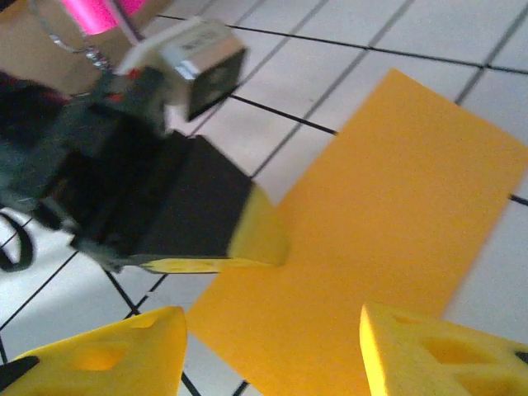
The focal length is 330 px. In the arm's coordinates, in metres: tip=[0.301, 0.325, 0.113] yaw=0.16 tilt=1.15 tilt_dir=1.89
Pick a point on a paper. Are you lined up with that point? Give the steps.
Paper: pixel (388, 223)
Where the gripper would land if lowered straight down: (321, 366)
Error right in the picture ≈ 0.043 m
Error up in the picture ≈ 0.064 m
Picture right, in the arm's axes = (cos(yaw), sin(yaw)) = (cos(0.16), sin(0.16)) = (0.987, 0.159)
Picture up, in the arm's axes = (-sin(yaw), cos(yaw)) = (-0.159, 0.987)
Move = error right × picture right + error up × picture up = 0.043 × (0.987, 0.159) + 0.064 × (-0.159, 0.987) = (0.032, 0.070) m
New position = tip + move = (0.301, 0.325) + (0.032, 0.070) = (0.333, 0.395) m
Distance to move = √(0.032² + 0.070²) = 0.077 m
Lined up (within 0.02 m)? 0.077 ≥ 0.02, so no
